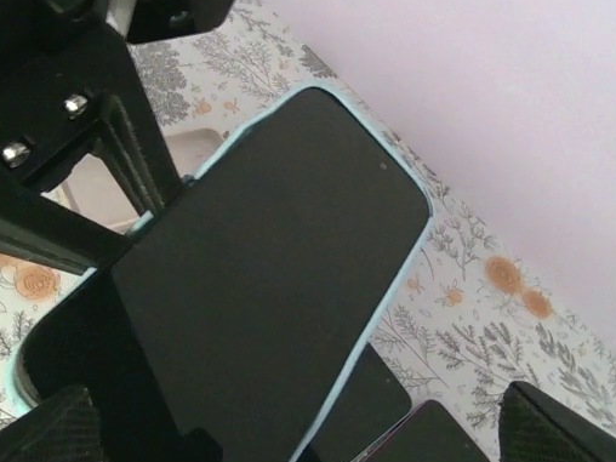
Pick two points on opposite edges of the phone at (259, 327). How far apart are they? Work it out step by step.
Actual size ≈ 7.4 cm
Edges: (153, 218), (333, 404)
Size in pixels = √((333 − 153)² + (404 − 218)²) = 259 px
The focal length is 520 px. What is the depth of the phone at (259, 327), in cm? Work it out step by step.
Distance from the camera = focal length × actual size / size in pixels = 520 × 7.4 / 259 = 14.9 cm
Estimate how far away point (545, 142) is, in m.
0.447
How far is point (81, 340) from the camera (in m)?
0.124
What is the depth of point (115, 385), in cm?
12.4
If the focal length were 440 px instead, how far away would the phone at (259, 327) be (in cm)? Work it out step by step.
Distance from the camera = focal length × actual size / size in pixels = 440 × 7.4 / 259 = 12.6 cm
